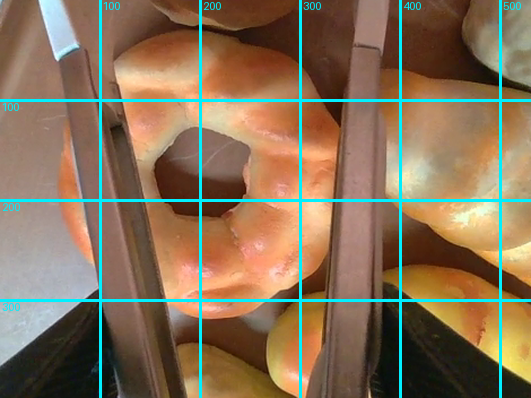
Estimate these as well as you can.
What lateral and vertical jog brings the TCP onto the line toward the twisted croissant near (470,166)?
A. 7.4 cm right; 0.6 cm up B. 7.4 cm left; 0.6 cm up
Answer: A.
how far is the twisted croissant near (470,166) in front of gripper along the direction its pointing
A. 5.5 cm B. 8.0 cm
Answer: A.
